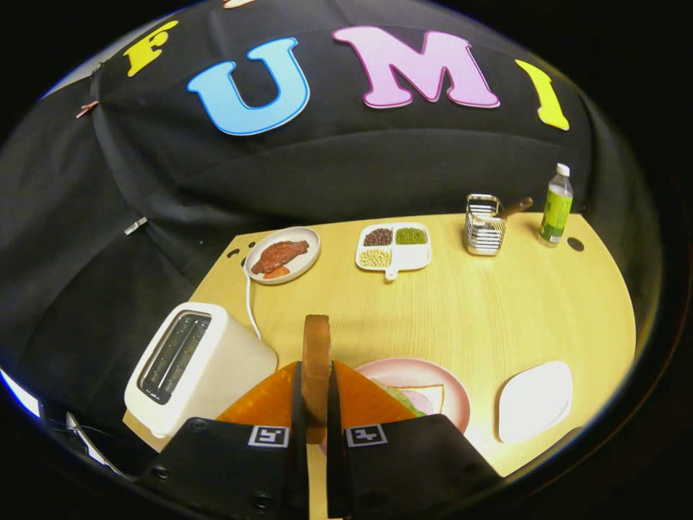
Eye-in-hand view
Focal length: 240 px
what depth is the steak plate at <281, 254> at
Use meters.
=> around 0.572 m
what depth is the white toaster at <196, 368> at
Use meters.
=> around 0.183 m
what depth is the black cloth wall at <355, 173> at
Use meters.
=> around 0.588 m
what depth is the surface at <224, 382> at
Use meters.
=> around 0.207 m
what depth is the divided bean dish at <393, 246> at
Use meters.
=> around 0.497 m
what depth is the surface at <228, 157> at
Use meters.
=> around 0.575 m
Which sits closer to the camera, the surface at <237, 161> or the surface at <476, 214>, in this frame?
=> the surface at <476, 214>
